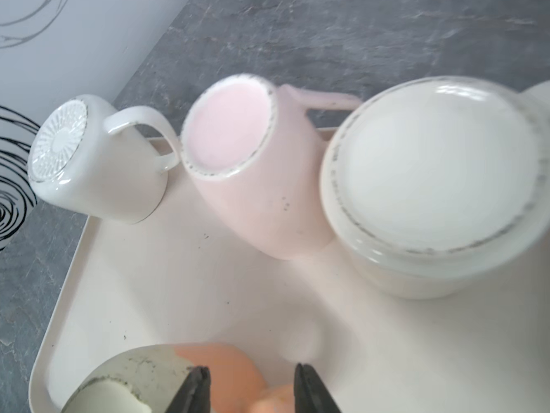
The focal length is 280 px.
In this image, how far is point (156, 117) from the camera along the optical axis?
0.704 ft

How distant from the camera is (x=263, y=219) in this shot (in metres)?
0.142

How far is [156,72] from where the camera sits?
0.354 meters

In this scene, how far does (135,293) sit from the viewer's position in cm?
24.6

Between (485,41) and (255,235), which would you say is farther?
(485,41)

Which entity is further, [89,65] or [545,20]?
[89,65]

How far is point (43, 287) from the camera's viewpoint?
299mm

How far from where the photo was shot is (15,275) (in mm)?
326

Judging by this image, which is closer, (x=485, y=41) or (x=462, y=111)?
(x=462, y=111)

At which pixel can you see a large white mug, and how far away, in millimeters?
(434, 180), 110 millimeters

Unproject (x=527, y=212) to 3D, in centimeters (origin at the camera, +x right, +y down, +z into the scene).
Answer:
(8.1, 0.2, 9.7)

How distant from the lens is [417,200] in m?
0.109

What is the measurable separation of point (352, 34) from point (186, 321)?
272 mm

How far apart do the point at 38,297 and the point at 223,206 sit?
314 mm

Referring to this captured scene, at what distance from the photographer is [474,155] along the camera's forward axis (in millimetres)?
108

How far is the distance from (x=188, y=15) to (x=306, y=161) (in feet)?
1.127

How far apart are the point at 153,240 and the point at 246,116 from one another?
0.183 m

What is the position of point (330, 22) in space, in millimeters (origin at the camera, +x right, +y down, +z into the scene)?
(50, -160, 272)

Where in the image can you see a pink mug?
[250,168]
